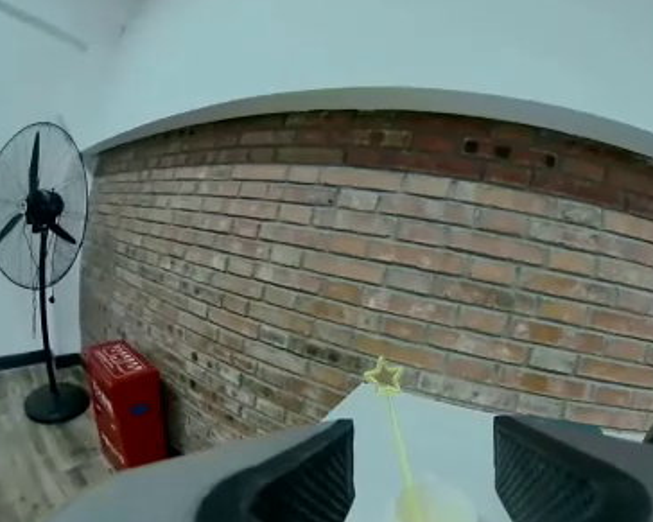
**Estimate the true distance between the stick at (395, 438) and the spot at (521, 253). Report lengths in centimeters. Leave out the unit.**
46.9

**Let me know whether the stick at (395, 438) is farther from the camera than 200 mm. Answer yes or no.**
Yes.

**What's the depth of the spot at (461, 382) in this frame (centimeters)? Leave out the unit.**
52.6

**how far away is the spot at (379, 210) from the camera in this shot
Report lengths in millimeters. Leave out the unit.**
664

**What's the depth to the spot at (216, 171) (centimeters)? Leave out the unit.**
97.9

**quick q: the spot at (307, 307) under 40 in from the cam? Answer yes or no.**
Yes.

